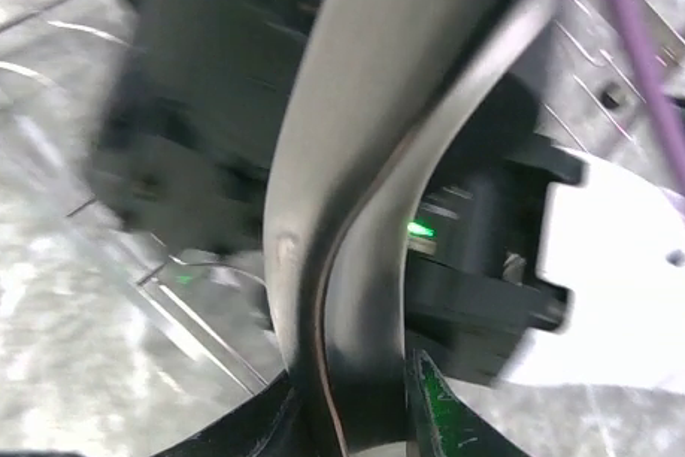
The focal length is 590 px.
1. Are the gripper fingertips closer than 5 inches to the dish rack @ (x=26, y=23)?
no
